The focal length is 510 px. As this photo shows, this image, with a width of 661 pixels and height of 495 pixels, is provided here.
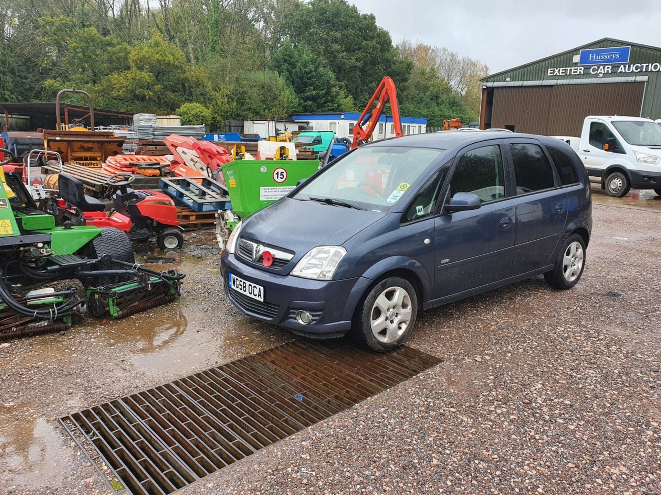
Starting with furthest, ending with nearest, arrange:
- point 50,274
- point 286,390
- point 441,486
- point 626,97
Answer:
point 626,97, point 50,274, point 286,390, point 441,486

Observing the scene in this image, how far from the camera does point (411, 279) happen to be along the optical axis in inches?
169

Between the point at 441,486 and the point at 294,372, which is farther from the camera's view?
the point at 294,372

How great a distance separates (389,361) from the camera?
406cm

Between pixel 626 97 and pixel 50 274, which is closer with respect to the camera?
pixel 50 274

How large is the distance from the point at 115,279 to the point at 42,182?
5295 mm

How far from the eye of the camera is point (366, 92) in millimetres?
50312

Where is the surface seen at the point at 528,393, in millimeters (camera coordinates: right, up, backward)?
(1392, -1027, -3562)

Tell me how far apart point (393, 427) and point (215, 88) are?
35.9 m

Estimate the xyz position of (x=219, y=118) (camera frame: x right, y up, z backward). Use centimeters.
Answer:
(-740, 866, -3388)

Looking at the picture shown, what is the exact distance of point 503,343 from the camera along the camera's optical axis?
439 centimetres

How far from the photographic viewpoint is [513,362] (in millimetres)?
4043

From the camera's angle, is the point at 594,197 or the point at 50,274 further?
the point at 594,197

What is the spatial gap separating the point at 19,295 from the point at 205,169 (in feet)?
23.4

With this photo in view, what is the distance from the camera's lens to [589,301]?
5.46 metres

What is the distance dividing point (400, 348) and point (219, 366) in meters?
1.50

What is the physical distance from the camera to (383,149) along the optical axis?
200 inches

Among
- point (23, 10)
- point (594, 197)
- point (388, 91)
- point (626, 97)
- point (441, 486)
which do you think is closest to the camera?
point (441, 486)

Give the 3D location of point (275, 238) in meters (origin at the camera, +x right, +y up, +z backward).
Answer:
(-0.45, 0.07, -4.14)

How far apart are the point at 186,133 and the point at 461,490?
17310 millimetres

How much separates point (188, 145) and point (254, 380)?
8717 mm

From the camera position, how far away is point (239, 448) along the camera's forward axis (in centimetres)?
300

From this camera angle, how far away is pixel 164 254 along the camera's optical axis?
7.59 meters
